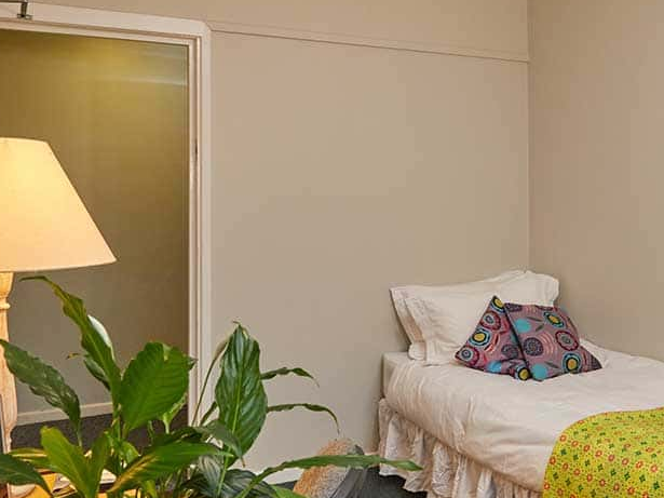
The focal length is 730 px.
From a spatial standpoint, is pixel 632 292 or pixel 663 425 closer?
pixel 663 425

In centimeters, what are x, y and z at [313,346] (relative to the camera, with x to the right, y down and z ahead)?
(-9, 49, 369)

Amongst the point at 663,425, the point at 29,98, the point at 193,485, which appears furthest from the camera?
the point at 29,98

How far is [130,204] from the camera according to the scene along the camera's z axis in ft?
16.8

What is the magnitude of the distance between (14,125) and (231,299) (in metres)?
2.21

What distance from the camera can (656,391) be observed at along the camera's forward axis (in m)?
2.80

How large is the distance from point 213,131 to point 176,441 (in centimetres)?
276

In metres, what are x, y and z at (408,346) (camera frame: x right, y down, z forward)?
(0.41, 0.52, 3.85)

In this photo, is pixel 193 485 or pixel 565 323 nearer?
pixel 193 485

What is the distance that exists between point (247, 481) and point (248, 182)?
8.80ft

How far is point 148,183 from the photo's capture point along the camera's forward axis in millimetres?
5181

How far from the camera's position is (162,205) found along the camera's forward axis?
5242 millimetres

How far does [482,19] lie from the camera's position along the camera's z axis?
4.00 m

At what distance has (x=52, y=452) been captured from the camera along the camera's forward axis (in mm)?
819

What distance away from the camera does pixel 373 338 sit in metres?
3.80

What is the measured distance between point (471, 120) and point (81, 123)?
2591mm

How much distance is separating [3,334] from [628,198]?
2.75 metres

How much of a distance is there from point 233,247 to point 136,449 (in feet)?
8.64

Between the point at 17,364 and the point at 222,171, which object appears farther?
the point at 222,171

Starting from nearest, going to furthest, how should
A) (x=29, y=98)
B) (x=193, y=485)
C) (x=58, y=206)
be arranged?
(x=193, y=485), (x=58, y=206), (x=29, y=98)

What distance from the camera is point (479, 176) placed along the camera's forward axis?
13.2ft

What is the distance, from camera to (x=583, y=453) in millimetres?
2284

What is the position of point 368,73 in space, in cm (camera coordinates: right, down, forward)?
(19, -90, 380)
